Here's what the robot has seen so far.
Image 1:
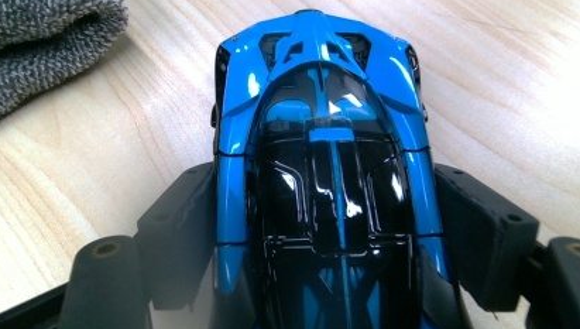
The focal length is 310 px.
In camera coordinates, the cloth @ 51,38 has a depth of 11 cm.
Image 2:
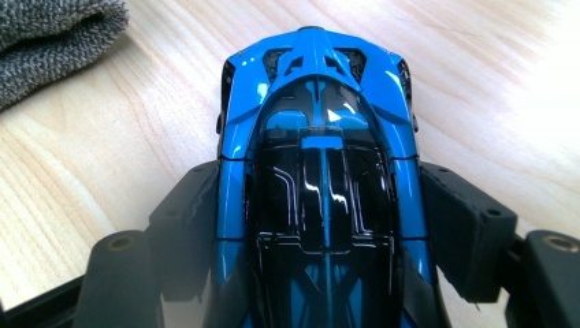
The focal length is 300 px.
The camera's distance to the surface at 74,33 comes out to 12 cm.
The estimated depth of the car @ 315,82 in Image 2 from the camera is 9 cm.
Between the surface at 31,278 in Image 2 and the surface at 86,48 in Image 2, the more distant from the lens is the surface at 86,48 in Image 2.
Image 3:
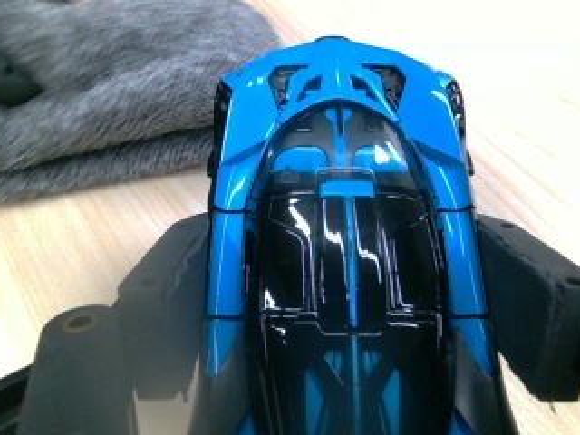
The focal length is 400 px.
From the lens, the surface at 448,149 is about 8 cm away.
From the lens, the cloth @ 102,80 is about 16 cm away.
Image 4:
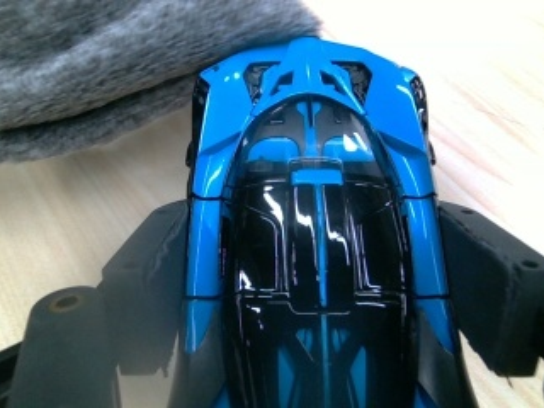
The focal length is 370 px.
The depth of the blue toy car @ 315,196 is 8 cm.
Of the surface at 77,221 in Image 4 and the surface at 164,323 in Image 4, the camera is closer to the surface at 164,323 in Image 4.
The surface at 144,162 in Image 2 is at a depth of 12 cm.
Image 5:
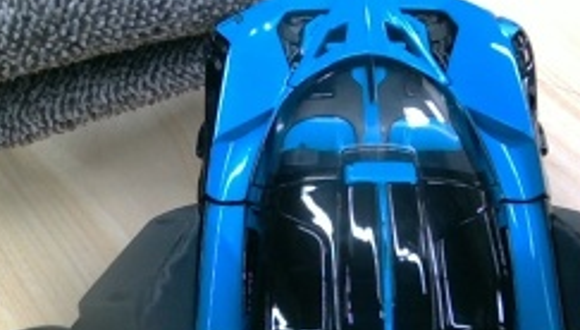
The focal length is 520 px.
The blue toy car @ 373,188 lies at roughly 8 cm from the camera.
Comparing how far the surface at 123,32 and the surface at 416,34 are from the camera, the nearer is the surface at 416,34.
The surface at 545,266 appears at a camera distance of 8 cm.
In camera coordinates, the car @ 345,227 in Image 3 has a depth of 8 cm.
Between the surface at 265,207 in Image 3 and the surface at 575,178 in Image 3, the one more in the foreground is the surface at 265,207 in Image 3.
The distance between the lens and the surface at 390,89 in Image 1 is 9 cm.
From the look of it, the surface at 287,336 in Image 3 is 7 cm from the camera.
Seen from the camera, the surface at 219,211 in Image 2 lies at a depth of 8 cm.
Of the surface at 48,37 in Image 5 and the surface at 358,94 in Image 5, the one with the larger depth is the surface at 48,37 in Image 5.
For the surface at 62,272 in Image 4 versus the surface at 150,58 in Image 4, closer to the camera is the surface at 150,58 in Image 4.
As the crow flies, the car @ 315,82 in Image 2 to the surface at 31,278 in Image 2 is 12 cm.
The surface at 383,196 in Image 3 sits 8 cm from the camera.
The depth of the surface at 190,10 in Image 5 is 13 cm.
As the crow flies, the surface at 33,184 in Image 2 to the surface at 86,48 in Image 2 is 6 cm.
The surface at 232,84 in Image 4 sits 9 cm from the camera.
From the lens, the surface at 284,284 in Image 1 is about 6 cm away.
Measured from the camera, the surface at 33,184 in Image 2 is 12 cm away.
